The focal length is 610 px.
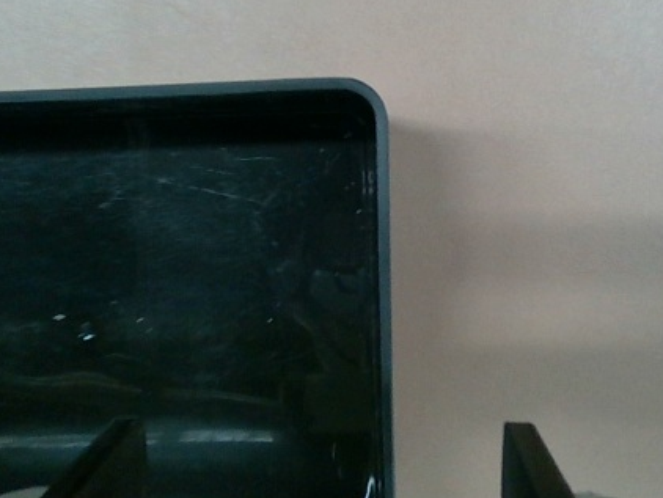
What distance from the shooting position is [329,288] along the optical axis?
0.313m

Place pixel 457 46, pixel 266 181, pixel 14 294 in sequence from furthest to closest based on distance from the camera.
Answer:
pixel 14 294, pixel 266 181, pixel 457 46

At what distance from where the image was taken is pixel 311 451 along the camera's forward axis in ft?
1.095

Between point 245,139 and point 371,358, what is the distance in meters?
0.129

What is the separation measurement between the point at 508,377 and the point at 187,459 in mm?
178

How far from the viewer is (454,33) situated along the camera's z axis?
0.281m

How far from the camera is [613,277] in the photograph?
0.301 metres

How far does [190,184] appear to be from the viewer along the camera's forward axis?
12.06 inches

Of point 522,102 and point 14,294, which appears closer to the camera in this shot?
point 522,102

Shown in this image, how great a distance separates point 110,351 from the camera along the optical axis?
33.0cm

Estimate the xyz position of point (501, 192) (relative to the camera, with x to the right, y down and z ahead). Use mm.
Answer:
(85, -28, 296)

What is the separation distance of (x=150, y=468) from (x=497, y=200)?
23.6 centimetres

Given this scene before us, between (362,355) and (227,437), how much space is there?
0.087 m

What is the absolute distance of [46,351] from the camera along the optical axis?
333mm

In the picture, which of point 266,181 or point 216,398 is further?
point 216,398

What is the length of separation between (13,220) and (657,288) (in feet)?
1.082

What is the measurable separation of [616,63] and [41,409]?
346 mm

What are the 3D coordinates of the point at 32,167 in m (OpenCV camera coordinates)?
(-0.149, -0.041, 0.311)

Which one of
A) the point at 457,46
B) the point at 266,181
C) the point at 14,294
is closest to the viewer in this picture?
the point at 457,46

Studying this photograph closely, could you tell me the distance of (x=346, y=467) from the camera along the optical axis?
1.097 feet

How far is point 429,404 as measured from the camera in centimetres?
32.3

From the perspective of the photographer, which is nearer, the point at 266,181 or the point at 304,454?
the point at 266,181

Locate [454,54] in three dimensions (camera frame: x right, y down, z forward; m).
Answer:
(0.059, -0.093, 0.283)
